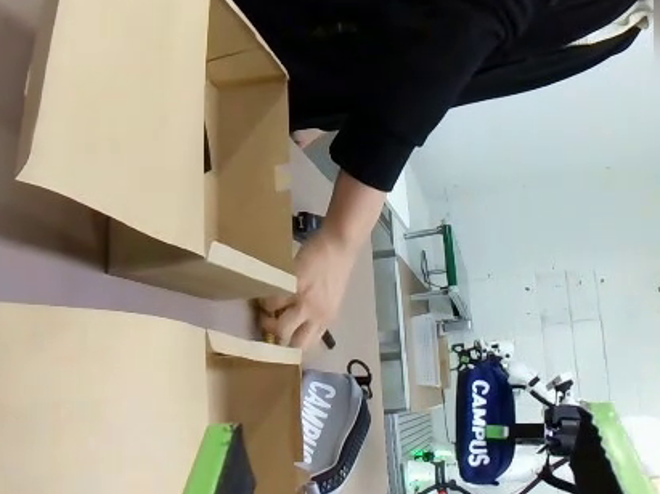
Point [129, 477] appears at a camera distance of 287 mm.
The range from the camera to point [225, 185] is 605 mm.
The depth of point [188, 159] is 387 mm.
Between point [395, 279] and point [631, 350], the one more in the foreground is point [395, 279].
